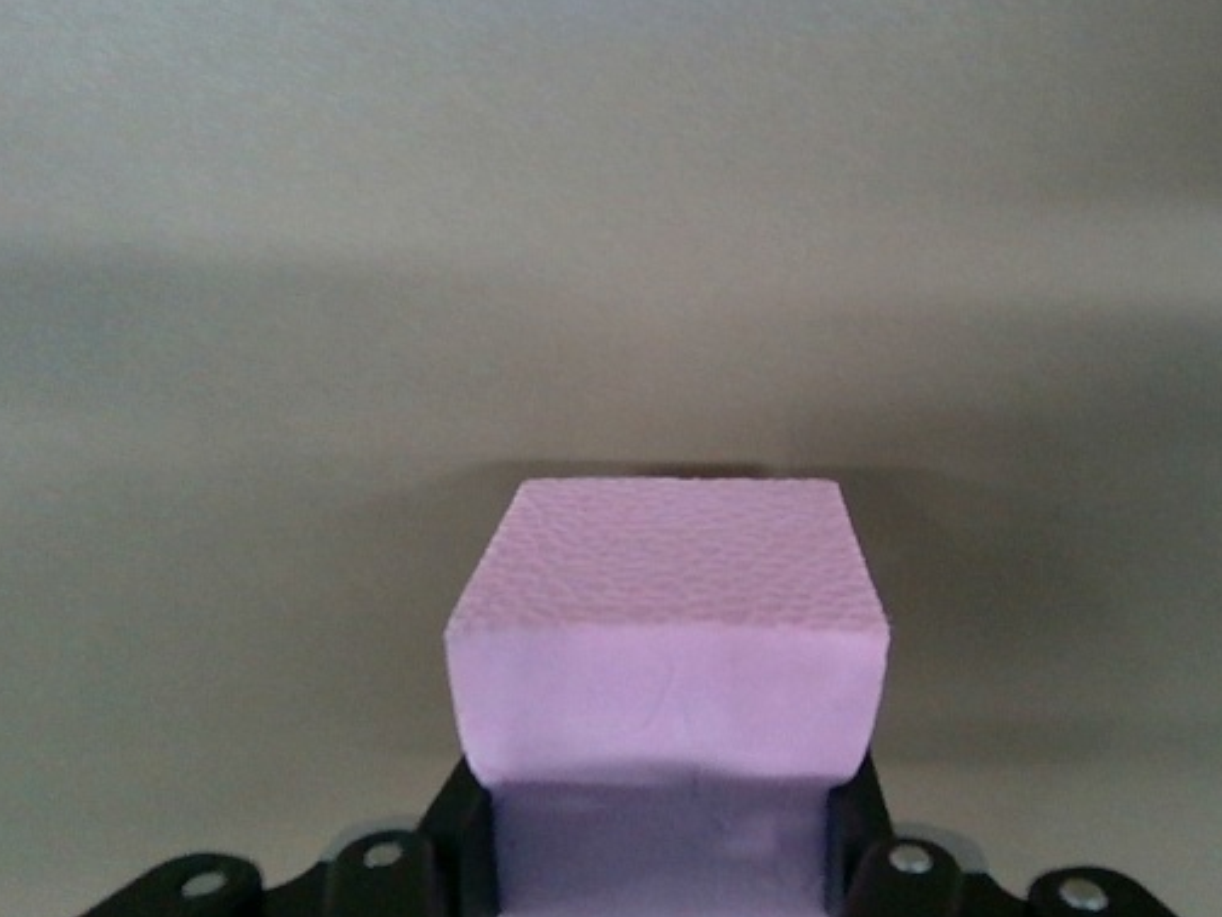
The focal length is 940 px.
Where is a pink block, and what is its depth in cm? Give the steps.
Position in the image: (670, 641)
Edge pixels: (464, 737), (869, 737)
Span in the image = 869 - 464 = 405 px
True span ≈ 5.5 cm
Depth = focal length * true span / span in the image = 940 * 5.5 / 405 = 12.8 cm
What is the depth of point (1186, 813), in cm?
25.2
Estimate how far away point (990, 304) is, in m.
0.202
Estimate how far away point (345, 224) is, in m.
0.189
